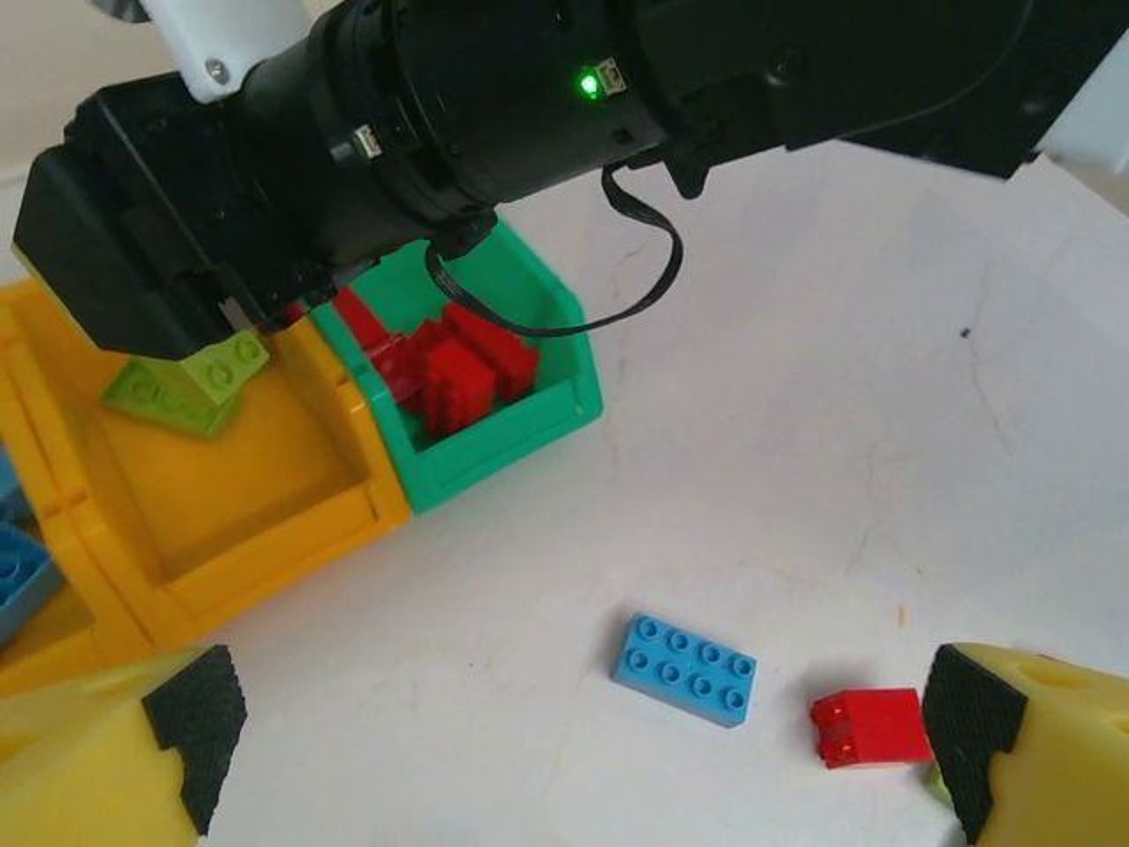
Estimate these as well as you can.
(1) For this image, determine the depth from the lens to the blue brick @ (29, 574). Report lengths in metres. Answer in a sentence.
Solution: The blue brick @ (29, 574) appears at a camera distance of 0.301 m.
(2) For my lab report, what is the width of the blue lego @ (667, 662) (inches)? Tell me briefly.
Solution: Edge to edge, the blue lego @ (667, 662) spans 1.3 in.
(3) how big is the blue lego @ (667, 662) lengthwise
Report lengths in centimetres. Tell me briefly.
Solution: The length of the blue lego @ (667, 662) is about 6.3 cm.
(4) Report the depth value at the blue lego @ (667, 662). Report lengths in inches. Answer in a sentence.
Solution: The estimated depth of the blue lego @ (667, 662) from the camera is 12.8 in.
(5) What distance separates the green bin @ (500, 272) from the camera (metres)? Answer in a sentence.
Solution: The range from the camera to the green bin @ (500, 272) is 0.399 m.
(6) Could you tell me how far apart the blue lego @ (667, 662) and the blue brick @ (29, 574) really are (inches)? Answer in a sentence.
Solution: As the crow flies, the blue lego @ (667, 662) to the blue brick @ (29, 574) is 11.4 in.
